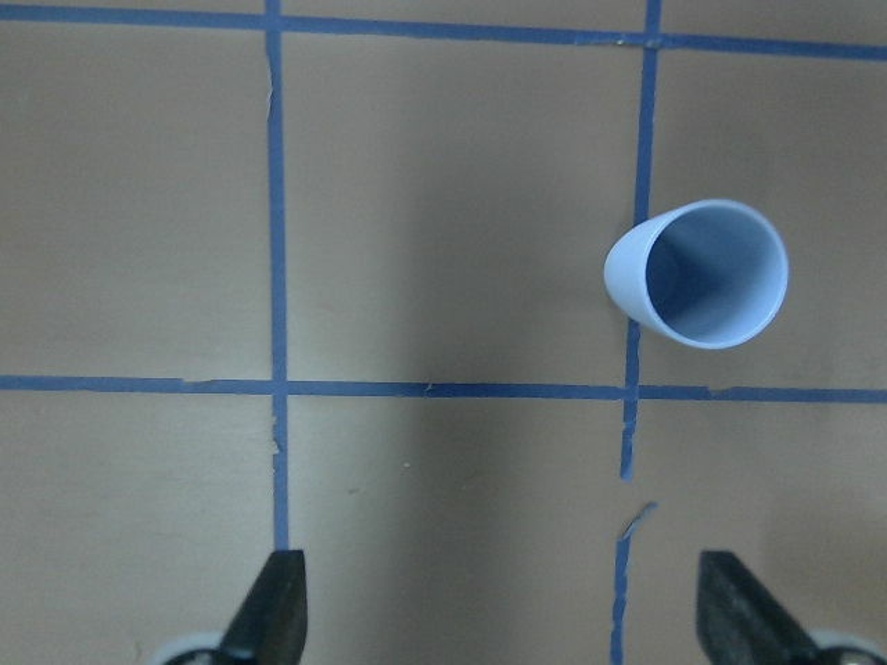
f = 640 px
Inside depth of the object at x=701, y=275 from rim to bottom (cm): 8.5
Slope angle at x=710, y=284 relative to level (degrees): 73
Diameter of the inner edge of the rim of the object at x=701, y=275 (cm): 8.1
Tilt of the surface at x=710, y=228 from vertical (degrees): 13
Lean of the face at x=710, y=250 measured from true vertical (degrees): 16
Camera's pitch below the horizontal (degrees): 82
